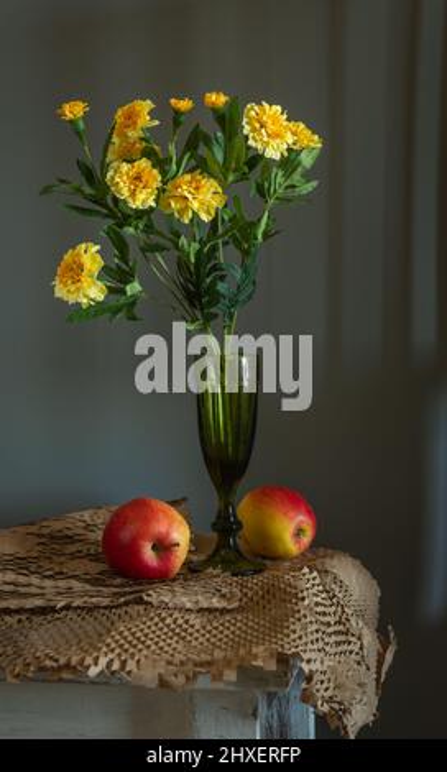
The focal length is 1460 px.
> What's the span of the vase foot at pixel (227, 564) along its longest direction? Answer in m.
Around 0.07 m.
> Do you know how wide the bouquet of marigold at pixel (181, 207) is? Answer in m.
Around 0.26 m.
> Set the gripper width for the red apple at pixel (147, 539): how wide is it? Answer in m.
Around 0.07 m.
> What width must the gripper clear to close on the apple with yellow blush at pixel (276, 523)? Answer in m.
Around 0.07 m.
> Find the distance between the bouquet of marigold at pixel (181, 207) and the red apple at pixel (147, 539). Answer in m.
Around 0.28 m.
> Tell me the distance from the camera to the green glass vase at pixel (229, 450). Answer in m.
Around 1.29 m.
> The length of the green glass vase at pixel (229, 450) is what? Answer in m.
Around 0.19 m.
